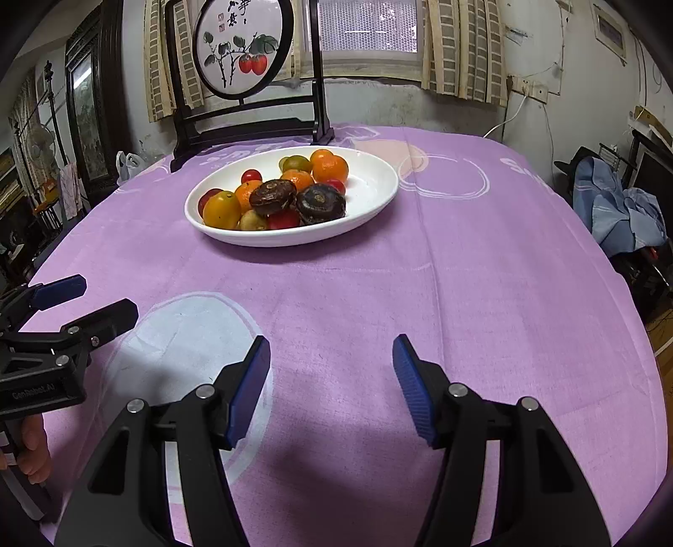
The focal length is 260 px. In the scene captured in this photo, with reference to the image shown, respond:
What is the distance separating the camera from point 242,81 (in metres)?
0.39

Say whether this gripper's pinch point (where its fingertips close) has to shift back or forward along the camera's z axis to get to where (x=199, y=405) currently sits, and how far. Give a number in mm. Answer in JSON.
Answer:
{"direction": "back", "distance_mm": 62}

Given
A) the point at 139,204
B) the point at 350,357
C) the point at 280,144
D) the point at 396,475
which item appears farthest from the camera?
the point at 280,144

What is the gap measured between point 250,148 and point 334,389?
0.50 metres

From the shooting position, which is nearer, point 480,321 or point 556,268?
point 480,321

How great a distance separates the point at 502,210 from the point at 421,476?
299 mm

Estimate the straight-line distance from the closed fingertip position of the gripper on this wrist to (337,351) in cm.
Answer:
3.6

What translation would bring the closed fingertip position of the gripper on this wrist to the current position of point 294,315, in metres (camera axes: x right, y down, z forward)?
(-0.029, -0.007, 0.056)

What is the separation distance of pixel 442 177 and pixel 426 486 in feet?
1.18

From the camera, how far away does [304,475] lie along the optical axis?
0.11 m

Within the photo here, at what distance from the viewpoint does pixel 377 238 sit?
247mm

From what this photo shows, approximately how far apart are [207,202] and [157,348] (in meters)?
0.14

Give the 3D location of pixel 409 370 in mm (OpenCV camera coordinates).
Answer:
(30, 38, 95)

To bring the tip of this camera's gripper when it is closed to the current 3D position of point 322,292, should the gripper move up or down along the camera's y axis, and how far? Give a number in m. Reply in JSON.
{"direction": "up", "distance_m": 0.023}

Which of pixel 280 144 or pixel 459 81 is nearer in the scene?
pixel 280 144

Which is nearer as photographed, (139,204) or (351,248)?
(351,248)

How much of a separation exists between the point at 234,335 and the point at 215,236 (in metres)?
0.09

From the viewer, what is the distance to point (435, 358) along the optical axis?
0.498 feet

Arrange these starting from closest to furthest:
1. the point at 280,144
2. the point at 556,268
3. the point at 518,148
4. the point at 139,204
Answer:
the point at 556,268, the point at 139,204, the point at 280,144, the point at 518,148

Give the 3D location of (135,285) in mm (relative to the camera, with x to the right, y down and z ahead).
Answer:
(-208, 11, 214)

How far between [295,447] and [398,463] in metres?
0.06

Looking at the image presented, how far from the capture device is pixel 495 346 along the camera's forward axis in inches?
5.86

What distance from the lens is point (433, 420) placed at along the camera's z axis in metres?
0.07

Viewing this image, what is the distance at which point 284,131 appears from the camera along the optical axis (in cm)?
46.1

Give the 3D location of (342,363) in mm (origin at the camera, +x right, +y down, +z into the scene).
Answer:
(5, 55, 156)

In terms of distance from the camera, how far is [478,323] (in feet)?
0.54

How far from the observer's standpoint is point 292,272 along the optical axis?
218 mm
